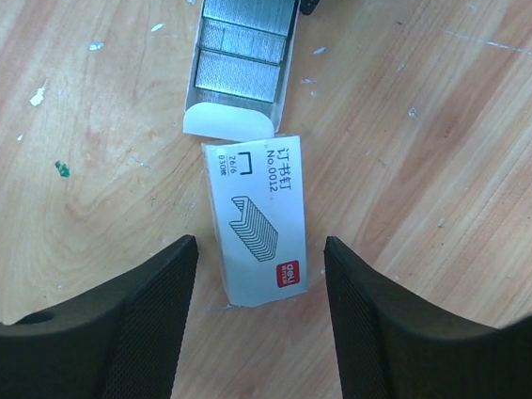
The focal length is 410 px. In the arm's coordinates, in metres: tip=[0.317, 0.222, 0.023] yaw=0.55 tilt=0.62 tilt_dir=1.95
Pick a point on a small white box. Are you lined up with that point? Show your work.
Small white box: pixel (253, 167)
Going straight down, the gripper lands at: (259, 247)
Offset right in the picture ≈ -0.003 m
Offset up in the picture ≈ 0.033 m
Picture right, in the arm's axes = (cos(yaw), sin(yaw)) = (cos(0.55), sin(0.55)) = (0.853, 0.523)
Picture up, in the arm's axes = (-sin(yaw), cos(yaw)) = (-0.523, 0.853)
Move = offset right × picture right + offset up × picture up = -0.003 × (0.853, 0.523) + 0.033 × (-0.523, 0.853) = (-0.020, 0.027) m
Target = tip + move = (0.317, 0.222) + (-0.020, 0.027) = (0.297, 0.249) m
Length of the move = √((-0.020)² + 0.027²) = 0.034 m
Lined up (within 0.02 m)? 0.034 ≥ 0.02, so no
